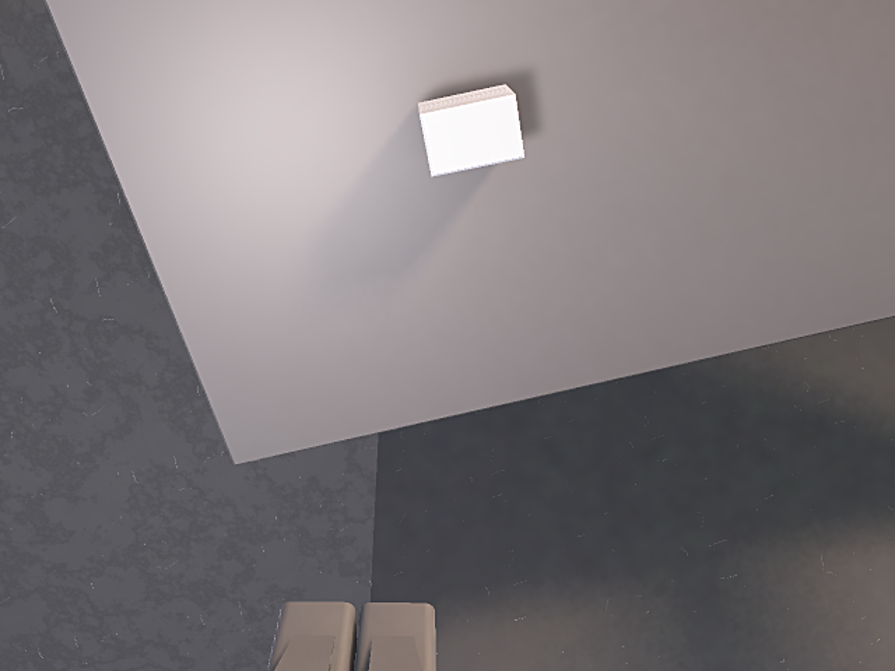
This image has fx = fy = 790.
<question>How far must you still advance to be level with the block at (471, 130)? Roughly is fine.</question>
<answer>0.30 metres.</answer>
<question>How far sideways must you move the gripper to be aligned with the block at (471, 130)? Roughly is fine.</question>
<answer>Right: 0.03 metres.</answer>
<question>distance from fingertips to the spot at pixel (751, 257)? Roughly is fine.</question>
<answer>0.40 metres.</answer>
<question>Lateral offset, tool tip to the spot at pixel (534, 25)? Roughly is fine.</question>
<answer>Right: 0.06 metres.</answer>
